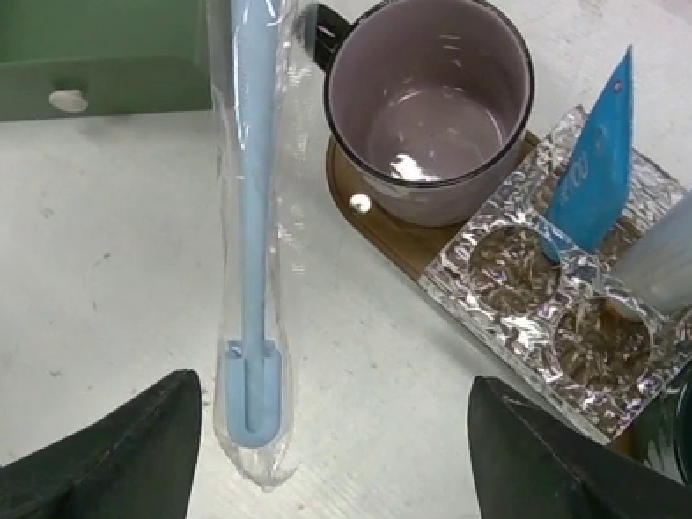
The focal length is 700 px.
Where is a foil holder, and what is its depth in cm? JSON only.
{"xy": [597, 366], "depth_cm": 27.0}
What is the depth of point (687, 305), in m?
0.251
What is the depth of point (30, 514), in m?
0.074
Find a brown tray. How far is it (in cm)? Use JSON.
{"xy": [409, 245], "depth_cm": 37.1}
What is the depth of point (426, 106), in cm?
37.3
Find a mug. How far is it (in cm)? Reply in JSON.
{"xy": [428, 78], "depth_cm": 36.1}
